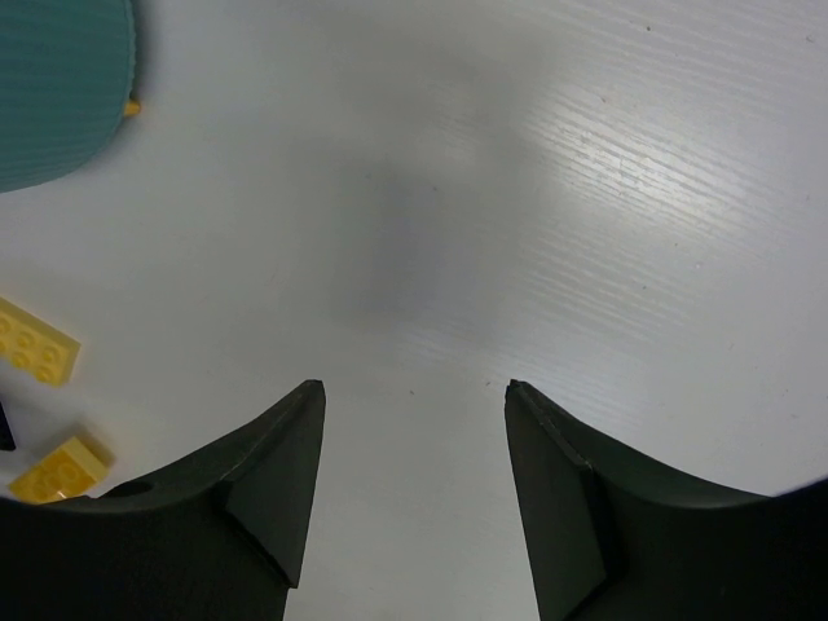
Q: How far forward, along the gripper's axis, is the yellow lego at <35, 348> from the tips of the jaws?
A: 4 in
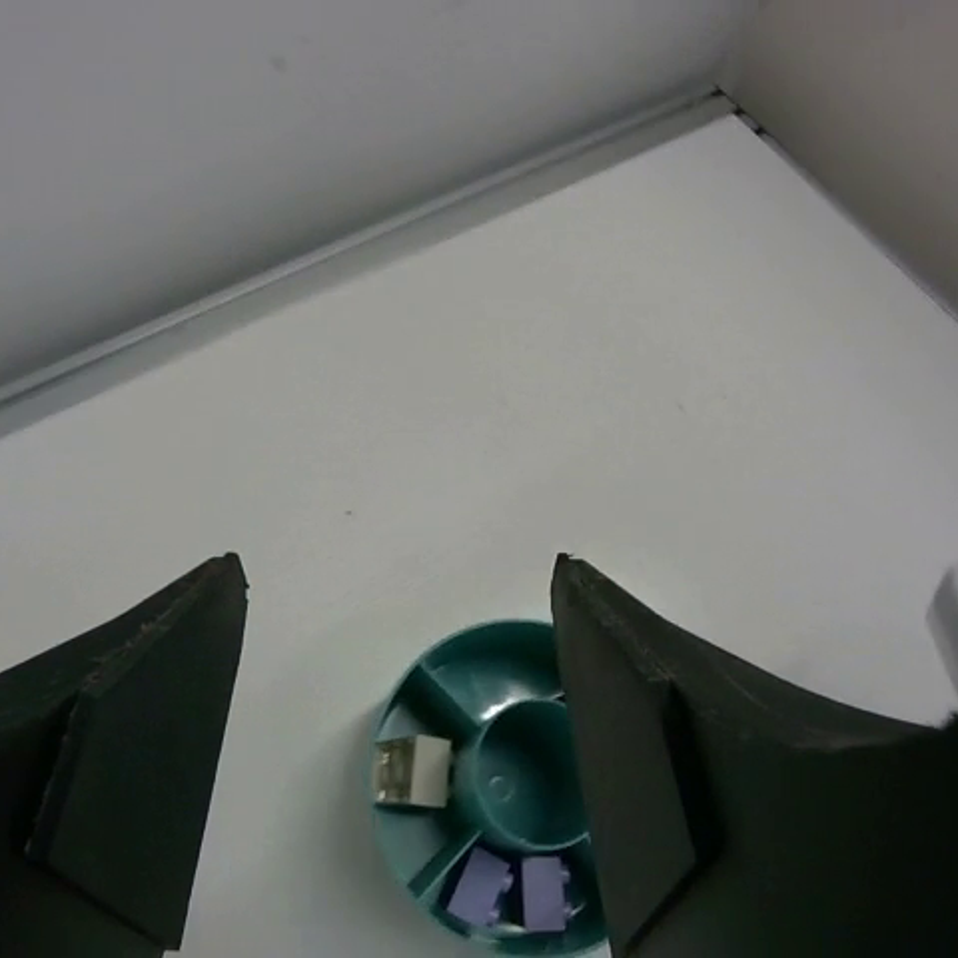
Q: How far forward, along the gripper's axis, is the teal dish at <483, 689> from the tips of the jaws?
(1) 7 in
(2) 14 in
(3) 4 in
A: (3) 4 in
